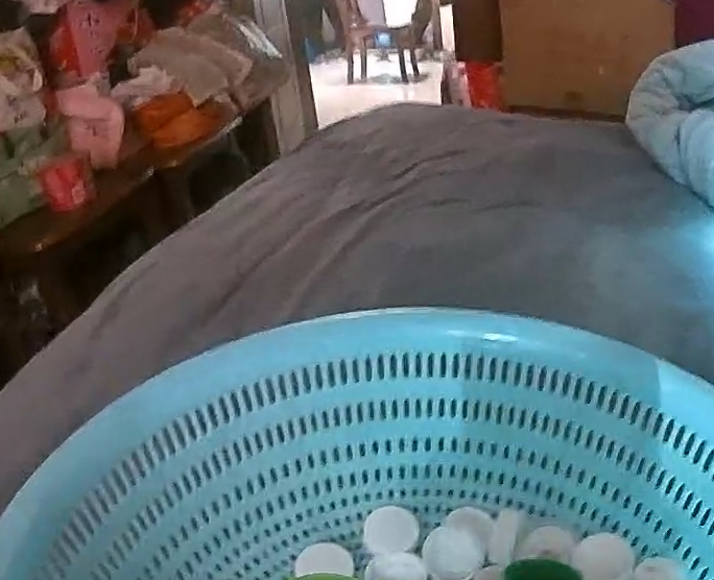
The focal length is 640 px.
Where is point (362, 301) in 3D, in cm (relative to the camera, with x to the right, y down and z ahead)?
(0.5, 1.1, 57.3)

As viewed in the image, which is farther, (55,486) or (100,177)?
(100,177)

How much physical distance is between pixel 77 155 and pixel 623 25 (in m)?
1.29

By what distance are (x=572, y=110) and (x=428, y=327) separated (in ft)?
4.57

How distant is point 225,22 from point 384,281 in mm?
1529

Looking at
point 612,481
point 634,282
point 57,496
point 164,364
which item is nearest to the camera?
point 57,496

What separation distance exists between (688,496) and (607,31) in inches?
56.54

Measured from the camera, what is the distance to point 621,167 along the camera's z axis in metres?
0.90

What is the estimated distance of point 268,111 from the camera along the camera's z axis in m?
2.10

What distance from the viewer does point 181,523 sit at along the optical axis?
0.28 m

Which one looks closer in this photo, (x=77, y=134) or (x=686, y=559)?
(x=686, y=559)

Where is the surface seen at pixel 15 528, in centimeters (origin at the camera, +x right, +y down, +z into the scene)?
(-13.1, 8.5, 20.7)

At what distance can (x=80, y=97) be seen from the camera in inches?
55.92

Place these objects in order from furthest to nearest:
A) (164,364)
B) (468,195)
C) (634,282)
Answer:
1. (468,195)
2. (634,282)
3. (164,364)

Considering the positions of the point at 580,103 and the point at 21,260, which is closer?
the point at 21,260

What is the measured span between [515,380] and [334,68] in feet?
15.20

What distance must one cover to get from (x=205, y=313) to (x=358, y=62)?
435.8cm

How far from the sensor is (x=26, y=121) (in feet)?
4.18

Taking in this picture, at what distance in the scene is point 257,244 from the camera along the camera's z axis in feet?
2.30

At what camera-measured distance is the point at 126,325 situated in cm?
56.2

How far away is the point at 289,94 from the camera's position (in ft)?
8.58

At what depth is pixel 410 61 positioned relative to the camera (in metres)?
4.48

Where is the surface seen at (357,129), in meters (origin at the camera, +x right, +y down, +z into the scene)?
(0.003, -0.282, 1.099)
